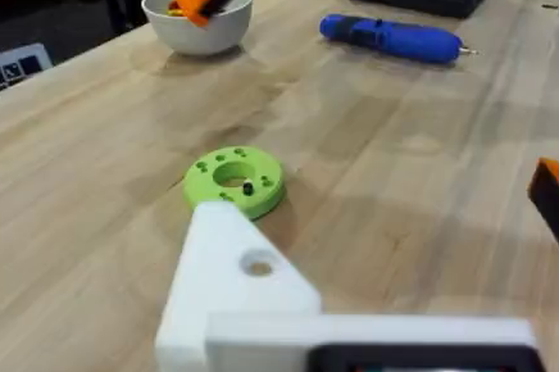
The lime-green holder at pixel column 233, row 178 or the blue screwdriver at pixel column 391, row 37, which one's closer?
The lime-green holder
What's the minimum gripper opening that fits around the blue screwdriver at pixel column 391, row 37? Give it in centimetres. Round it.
4 centimeters
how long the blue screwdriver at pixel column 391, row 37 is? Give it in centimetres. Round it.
21 centimeters
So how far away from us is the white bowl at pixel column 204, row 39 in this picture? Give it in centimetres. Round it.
61 centimeters
